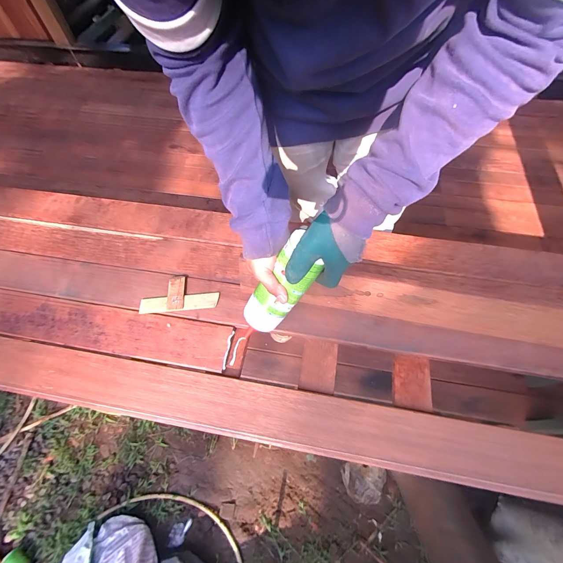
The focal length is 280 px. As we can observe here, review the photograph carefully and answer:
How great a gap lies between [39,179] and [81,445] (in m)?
1.233

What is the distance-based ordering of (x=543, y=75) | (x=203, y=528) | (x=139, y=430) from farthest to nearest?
(x=139, y=430), (x=203, y=528), (x=543, y=75)

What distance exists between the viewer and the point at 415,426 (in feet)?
1.490

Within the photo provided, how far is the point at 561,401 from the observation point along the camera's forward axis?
851 mm

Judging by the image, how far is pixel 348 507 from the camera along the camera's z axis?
1.230 metres

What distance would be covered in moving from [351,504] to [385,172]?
145.4 cm

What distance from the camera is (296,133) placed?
0.467 m

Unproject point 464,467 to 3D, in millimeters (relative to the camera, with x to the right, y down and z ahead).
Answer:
(282, 286, 429)

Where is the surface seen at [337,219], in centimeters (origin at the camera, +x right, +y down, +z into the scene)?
(6.8, -7.5, 34.0)

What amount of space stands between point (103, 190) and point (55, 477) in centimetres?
130.2

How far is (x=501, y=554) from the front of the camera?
0.940 metres

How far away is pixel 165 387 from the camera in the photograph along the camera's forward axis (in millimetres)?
486

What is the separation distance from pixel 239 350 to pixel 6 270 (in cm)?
53.4

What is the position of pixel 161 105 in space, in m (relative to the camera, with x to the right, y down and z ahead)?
(-0.667, -0.976, 1.558)

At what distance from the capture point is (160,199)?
1240 mm

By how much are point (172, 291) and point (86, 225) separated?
0.290m

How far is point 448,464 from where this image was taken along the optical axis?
430 millimetres

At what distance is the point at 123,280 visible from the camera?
59.1cm

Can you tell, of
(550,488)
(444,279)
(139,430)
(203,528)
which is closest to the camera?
(550,488)

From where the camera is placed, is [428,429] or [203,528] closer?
[428,429]

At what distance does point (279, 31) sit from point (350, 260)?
263 millimetres

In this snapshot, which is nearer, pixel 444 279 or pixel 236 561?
pixel 444 279
